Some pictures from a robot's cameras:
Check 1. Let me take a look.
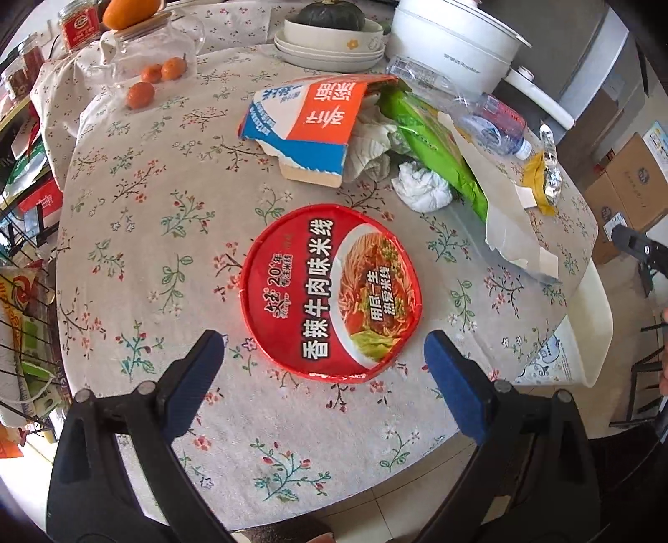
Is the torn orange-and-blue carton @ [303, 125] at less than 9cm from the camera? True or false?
False.
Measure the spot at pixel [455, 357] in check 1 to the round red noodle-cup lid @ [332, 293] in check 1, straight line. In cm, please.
8.9cm.
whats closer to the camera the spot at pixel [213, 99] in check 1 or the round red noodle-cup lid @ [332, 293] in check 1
The round red noodle-cup lid @ [332, 293] in check 1.
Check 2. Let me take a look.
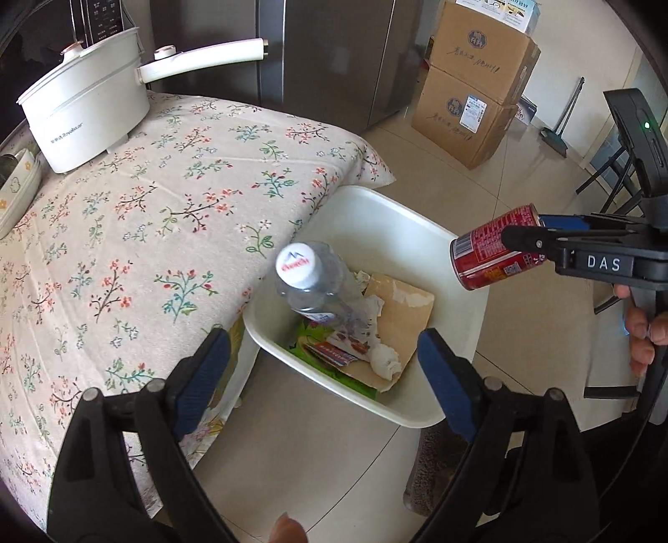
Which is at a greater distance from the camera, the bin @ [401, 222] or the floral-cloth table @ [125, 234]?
The bin.
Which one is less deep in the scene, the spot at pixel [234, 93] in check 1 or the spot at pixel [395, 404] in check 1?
The spot at pixel [395, 404] in check 1.
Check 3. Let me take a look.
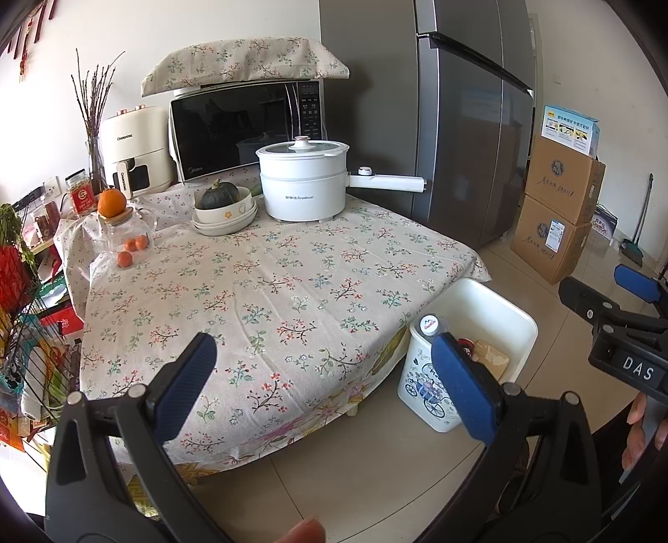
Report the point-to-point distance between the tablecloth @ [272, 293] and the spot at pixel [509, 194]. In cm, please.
118.0cm.
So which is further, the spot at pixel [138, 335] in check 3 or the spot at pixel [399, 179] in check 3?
The spot at pixel [399, 179] in check 3.
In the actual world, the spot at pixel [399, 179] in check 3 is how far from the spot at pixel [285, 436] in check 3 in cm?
60.9cm.
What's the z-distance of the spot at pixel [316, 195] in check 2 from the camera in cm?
23.3cm.
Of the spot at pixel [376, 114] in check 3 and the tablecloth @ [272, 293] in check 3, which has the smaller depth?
The tablecloth @ [272, 293] in check 3.
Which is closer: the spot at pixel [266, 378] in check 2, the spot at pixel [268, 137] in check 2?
The spot at pixel [268, 137] in check 2.
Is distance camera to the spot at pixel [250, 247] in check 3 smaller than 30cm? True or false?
False.
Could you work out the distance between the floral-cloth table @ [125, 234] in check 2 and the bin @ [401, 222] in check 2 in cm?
31.4cm.
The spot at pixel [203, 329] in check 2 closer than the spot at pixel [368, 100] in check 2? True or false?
True.
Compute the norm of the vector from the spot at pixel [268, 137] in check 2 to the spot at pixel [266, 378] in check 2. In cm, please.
38.8cm.
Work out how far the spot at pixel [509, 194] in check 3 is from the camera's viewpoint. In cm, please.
96.0cm.
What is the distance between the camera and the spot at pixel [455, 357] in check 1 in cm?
8.4cm.
